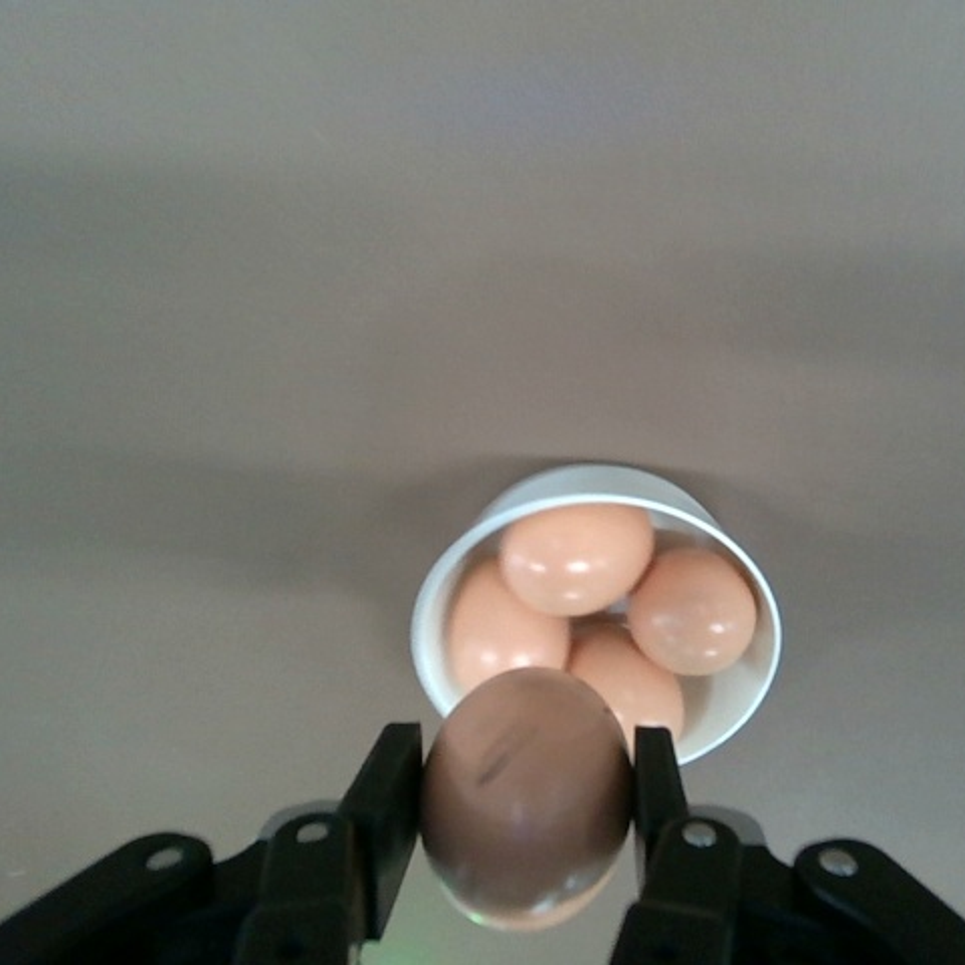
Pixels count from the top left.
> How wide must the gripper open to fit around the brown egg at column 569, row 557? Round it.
To fit around the brown egg at column 569, row 557, the fingers should spread 0.05m.
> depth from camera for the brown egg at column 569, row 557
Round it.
By my estimate, the brown egg at column 569, row 557 is 0.23m from the camera.
